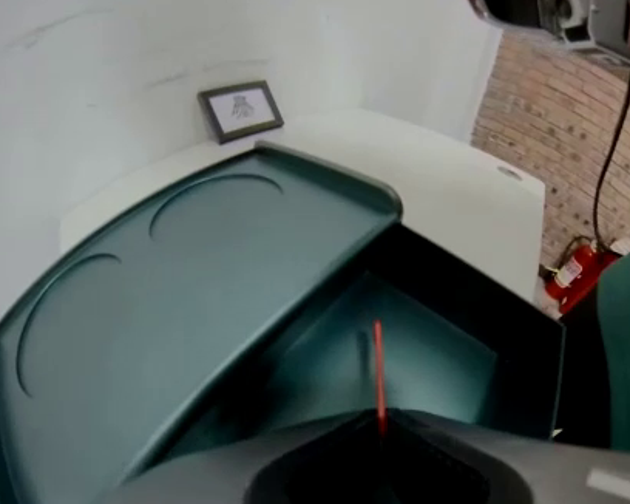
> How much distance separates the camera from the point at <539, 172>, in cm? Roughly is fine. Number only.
86
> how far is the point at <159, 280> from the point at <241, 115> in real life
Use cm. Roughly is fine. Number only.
46
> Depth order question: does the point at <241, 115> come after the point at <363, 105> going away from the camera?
No
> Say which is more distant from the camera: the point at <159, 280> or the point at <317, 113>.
point at <317, 113>
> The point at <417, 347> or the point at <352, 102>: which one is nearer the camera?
point at <417, 347>
